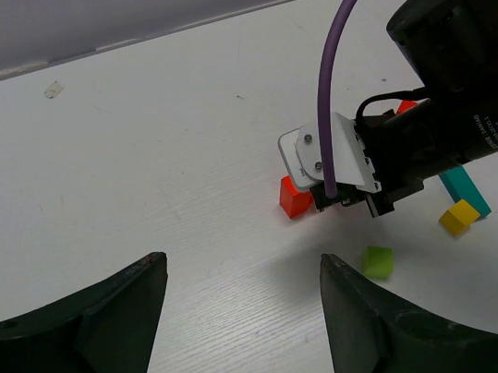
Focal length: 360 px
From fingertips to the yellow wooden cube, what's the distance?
Around 33.2 centimeters, I'd say.

